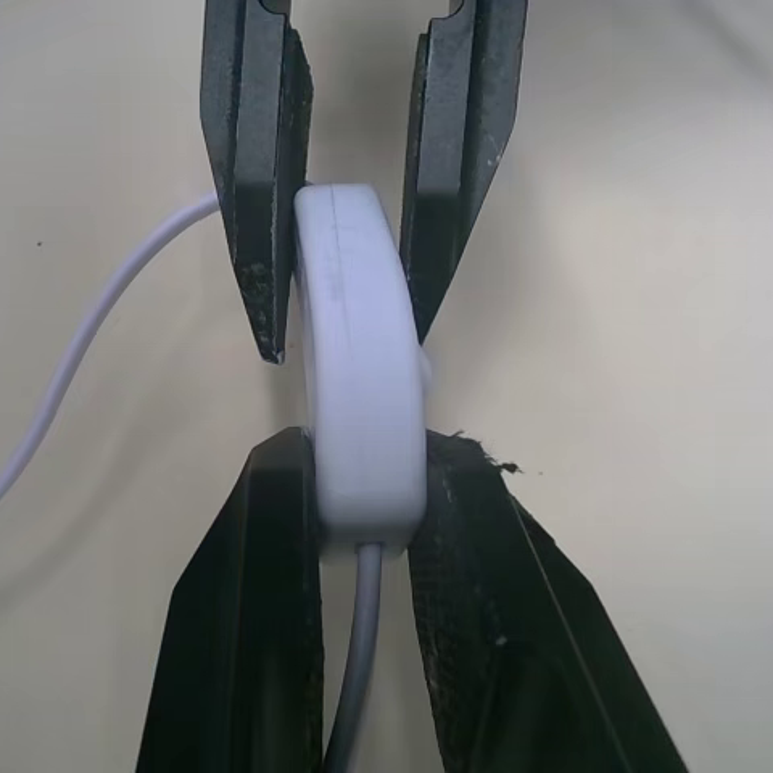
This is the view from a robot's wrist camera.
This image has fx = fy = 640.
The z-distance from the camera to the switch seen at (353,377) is 77 millimetres.
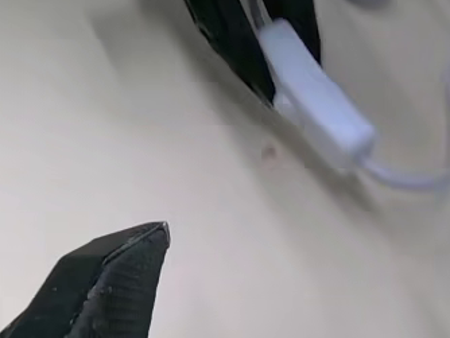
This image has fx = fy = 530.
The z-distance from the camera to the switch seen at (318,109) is 193 millimetres.
